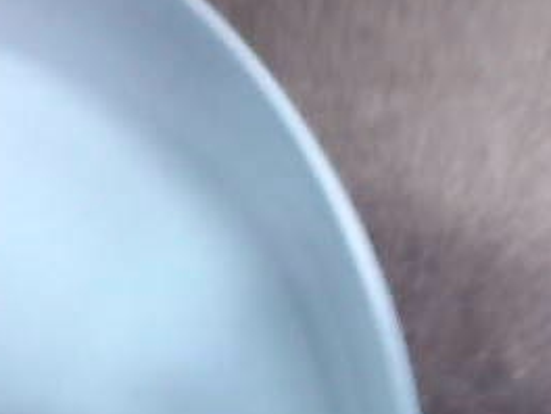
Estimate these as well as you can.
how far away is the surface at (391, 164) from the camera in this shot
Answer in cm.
16.2 cm

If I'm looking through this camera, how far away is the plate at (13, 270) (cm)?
18.0 cm

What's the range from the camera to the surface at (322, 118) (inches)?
6.6 in

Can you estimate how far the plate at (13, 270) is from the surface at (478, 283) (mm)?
84 mm

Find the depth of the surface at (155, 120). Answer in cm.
16.8 cm

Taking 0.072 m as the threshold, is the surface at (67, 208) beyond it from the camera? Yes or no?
yes

